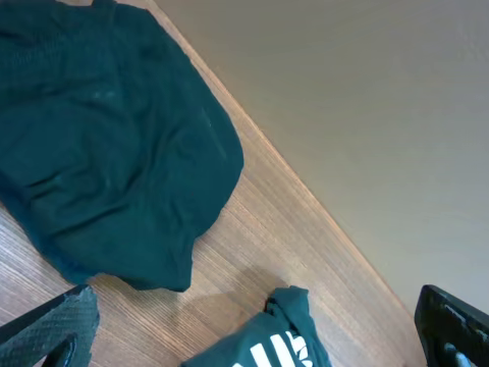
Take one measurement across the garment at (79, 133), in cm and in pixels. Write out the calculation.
Real span ≈ 27.1 cm
Opposite edges: (0, 198), (181, 51)
Span in the image = sqrt((181 - 0)^2 + (198 - 51)^2) = 233 px
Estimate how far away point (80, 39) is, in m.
0.318
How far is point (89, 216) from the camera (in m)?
0.299
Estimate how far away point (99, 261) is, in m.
0.311
